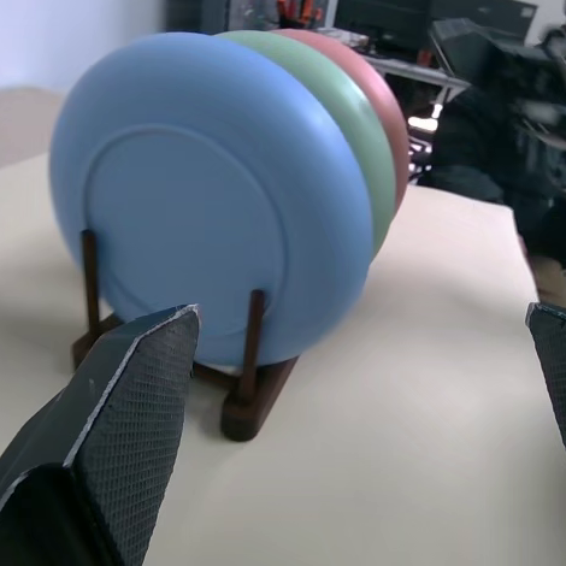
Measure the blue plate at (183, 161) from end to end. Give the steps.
Real size ≈ 17.5 cm
Opposite edges: (106, 58), (317, 340)
Size in the image = √((317 − 106)² + (340 − 58)²) = 352 px
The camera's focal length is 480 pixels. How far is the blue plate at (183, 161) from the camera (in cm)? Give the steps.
Depth = focal length × real size ÷ size in the image = 480 × 17.5 ÷ 352 = 23.9 cm
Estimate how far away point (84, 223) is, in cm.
26.0
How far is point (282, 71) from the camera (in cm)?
21.5
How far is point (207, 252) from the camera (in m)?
0.245
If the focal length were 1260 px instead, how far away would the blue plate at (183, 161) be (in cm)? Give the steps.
Depth = focal length × real size ÷ size in the image = 1260 × 17.5 ÷ 352 = 62.6 cm
